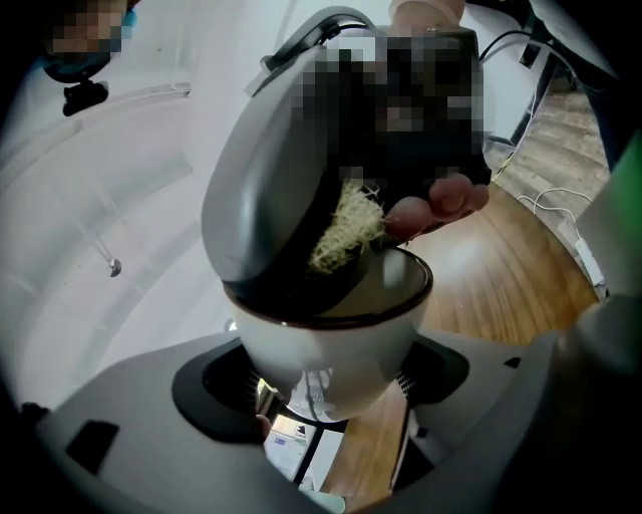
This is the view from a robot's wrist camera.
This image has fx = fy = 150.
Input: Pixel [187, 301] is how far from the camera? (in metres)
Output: Approximately 2.964 m.
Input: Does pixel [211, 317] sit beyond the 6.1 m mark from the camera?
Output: No.
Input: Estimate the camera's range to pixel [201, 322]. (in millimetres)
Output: Approximately 3484 mm.
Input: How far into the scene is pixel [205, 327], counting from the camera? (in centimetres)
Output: Approximately 365.2 cm.
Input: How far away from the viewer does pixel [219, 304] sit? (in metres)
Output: Approximately 4.155 m.
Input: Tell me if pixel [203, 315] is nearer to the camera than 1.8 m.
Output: No.
